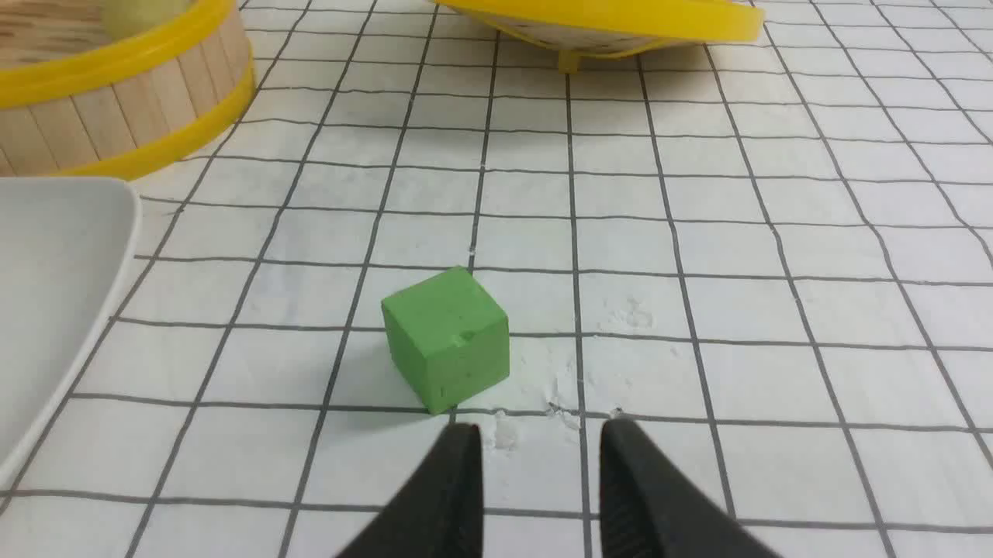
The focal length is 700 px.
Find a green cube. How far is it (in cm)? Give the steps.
Pixel: (445, 338)
Edge pixels: (421, 281), (477, 393)
Size in the image = sqrt((477 - 421)^2 + (393 - 281)^2) = 125 px
Physical size ≈ 4.8 cm
Distance = focal length * physical size / size in the image = 700 * 4.8 / 125 = 26.9 cm
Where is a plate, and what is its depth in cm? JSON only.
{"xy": [54, 294], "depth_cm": 30.2}
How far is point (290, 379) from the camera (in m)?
0.281
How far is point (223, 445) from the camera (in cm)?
25.8
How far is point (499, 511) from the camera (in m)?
0.239
